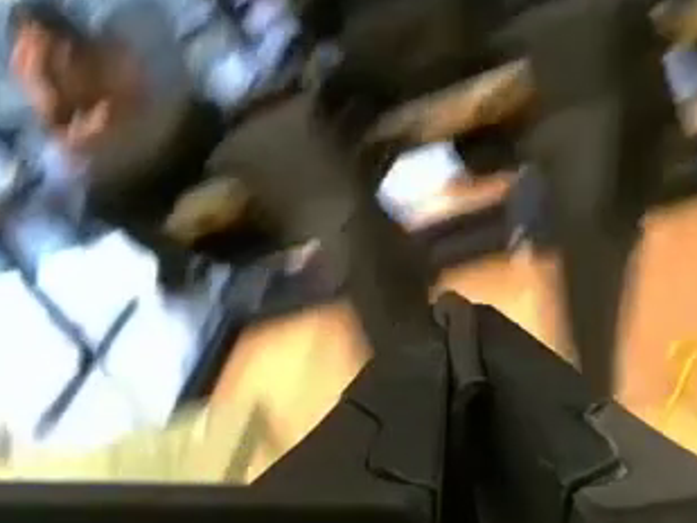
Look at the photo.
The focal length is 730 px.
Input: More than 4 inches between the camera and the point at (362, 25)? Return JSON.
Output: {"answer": true}
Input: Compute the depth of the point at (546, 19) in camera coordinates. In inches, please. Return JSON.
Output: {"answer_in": 5.6}
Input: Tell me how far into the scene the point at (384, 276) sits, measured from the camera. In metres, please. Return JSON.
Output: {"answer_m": 0.156}
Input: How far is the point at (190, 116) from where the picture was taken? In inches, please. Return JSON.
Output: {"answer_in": 7.2}
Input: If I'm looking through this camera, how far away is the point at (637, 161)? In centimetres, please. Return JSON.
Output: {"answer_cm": 15.6}
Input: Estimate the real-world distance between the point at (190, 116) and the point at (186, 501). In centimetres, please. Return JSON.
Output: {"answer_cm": 15.8}
